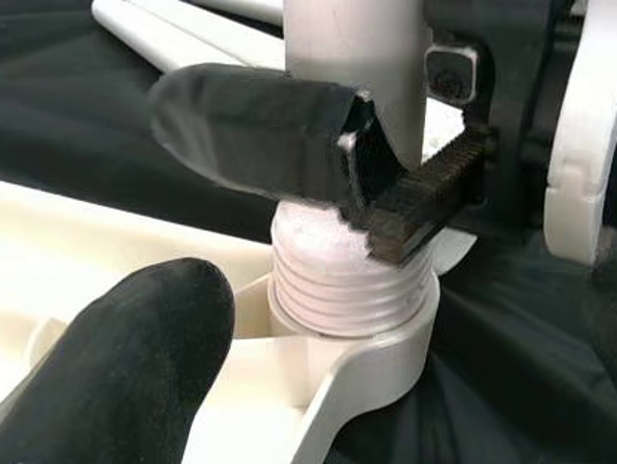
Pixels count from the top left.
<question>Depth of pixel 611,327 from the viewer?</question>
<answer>8.5 centimetres</answer>
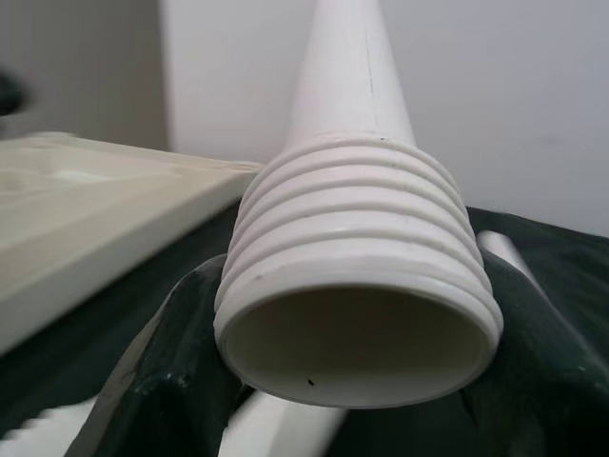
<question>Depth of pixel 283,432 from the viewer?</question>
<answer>13.8 centimetres</answer>
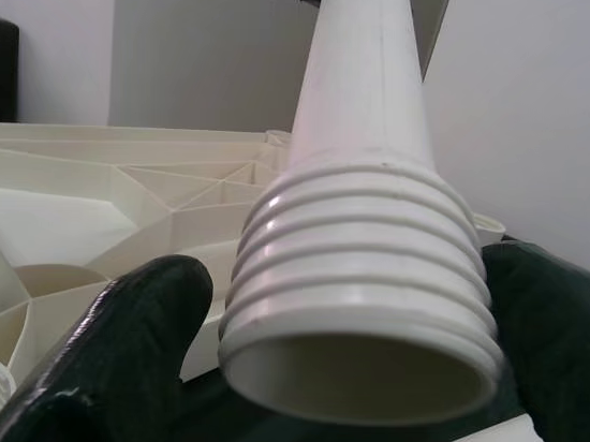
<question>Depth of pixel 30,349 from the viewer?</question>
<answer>14.1 centimetres</answer>
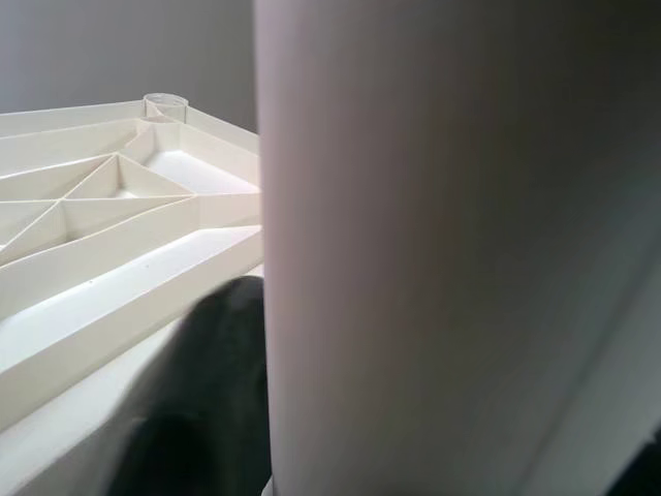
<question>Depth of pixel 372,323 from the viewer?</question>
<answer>5.6 centimetres</answer>
